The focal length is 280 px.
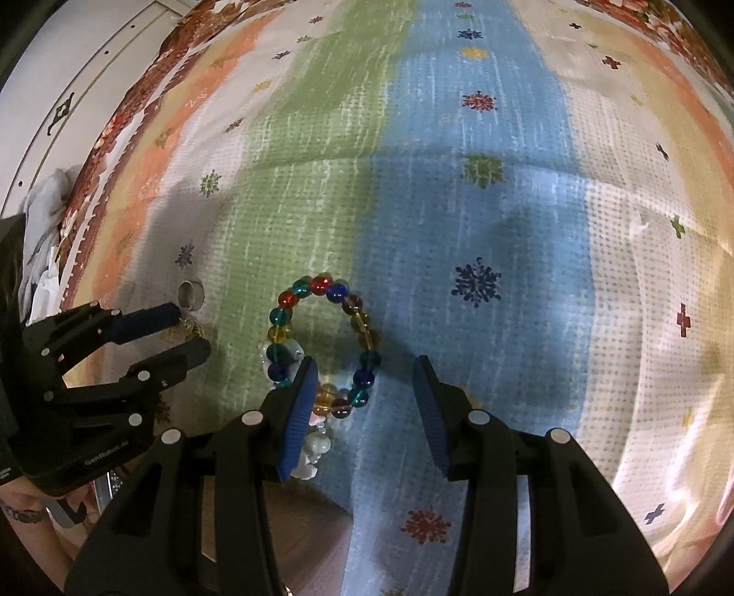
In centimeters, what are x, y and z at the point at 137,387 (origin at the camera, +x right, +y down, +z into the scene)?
(-11.0, 4.4, 9.7)

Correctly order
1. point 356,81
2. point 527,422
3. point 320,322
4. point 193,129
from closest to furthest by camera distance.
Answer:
point 527,422
point 320,322
point 356,81
point 193,129

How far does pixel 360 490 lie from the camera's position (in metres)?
0.112

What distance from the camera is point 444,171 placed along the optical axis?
132 millimetres

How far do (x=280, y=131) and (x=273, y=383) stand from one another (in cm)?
16.9

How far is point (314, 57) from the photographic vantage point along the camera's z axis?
192 mm

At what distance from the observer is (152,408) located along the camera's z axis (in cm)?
10.1

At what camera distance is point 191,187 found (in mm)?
189

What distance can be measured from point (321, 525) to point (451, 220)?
0.165 m

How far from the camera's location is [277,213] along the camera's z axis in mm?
156

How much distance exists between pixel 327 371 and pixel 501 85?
0.209m

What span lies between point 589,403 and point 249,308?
180mm

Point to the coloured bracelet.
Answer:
(321, 339)

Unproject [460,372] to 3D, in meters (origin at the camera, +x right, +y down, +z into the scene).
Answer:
(0.040, 0.032, 0.112)

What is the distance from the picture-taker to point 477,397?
0.108 m

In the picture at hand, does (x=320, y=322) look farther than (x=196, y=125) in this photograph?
No

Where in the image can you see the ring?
(191, 294)

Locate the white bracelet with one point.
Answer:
(314,447)

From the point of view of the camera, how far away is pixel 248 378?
14.1cm

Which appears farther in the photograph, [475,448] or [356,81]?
[356,81]
